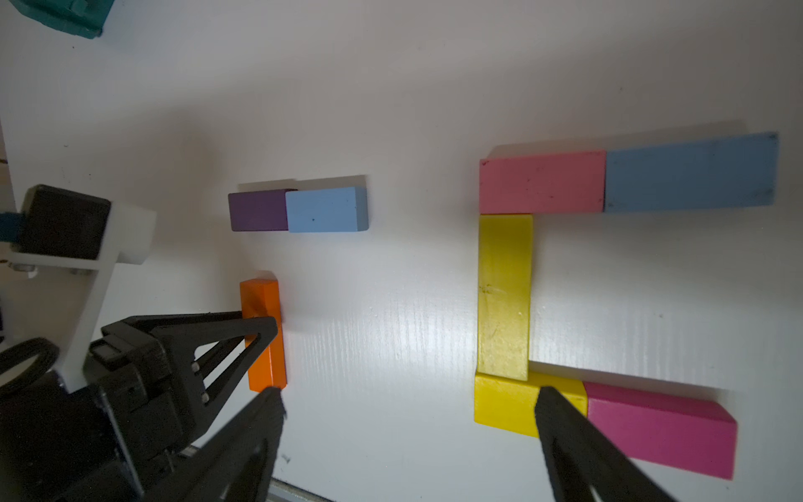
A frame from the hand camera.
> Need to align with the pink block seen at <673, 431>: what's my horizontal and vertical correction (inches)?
right 5.3 inches, down 2.0 inches
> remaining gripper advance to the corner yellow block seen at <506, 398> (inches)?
2.0 inches
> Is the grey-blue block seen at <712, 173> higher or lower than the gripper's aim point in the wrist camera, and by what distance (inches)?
up 2.4 inches
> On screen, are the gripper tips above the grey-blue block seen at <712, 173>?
no
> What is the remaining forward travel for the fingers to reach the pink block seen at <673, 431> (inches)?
1.0 inches
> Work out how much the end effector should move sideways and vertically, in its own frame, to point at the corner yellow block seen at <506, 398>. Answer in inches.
right 2.4 inches, down 2.4 inches
